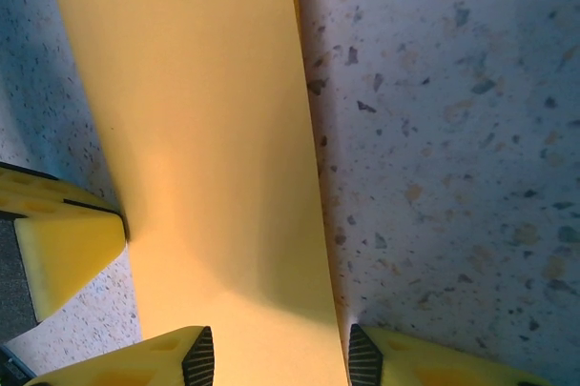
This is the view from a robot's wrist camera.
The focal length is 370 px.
Right now, the yellow block at (189, 59) is 77 millimetres from the gripper tips.
